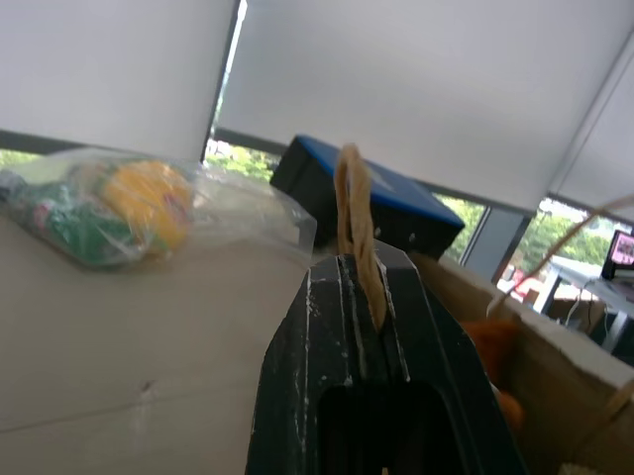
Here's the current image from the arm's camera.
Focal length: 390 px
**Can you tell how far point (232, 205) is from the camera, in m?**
0.461 m

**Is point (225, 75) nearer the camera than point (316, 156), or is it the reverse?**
point (316, 156)

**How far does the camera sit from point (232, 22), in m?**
0.685 m

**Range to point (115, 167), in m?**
0.420 m

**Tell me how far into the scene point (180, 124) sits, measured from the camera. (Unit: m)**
0.713 m

